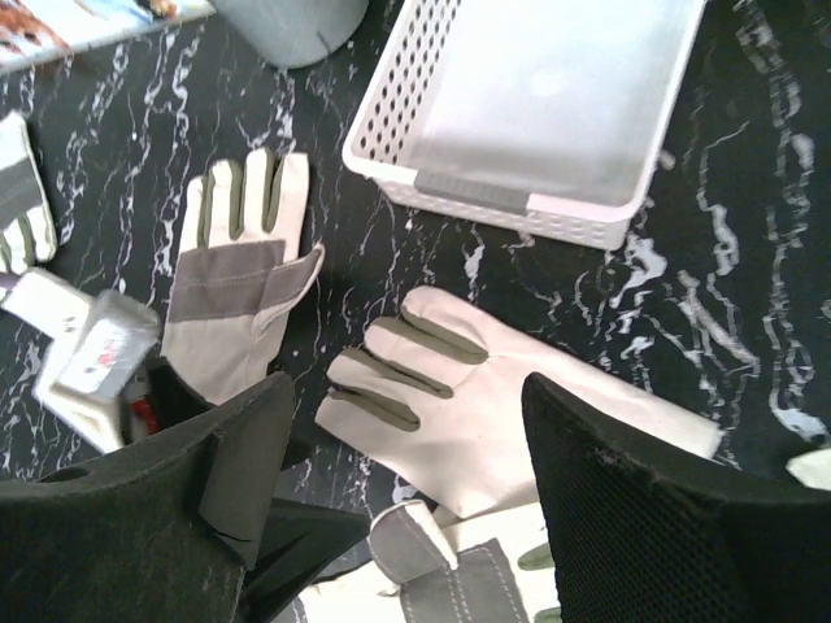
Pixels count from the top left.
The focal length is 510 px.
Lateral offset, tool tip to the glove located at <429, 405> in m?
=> Right 0.012 metres.
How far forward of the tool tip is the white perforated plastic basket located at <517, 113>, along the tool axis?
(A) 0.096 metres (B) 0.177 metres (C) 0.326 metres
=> (C) 0.326 metres
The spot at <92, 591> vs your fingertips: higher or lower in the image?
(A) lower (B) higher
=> (A) lower
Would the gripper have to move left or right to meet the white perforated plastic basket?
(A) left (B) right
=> (B) right
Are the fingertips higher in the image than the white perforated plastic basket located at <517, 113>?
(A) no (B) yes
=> (A) no
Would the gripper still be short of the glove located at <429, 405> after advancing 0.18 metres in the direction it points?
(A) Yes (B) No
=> (B) No
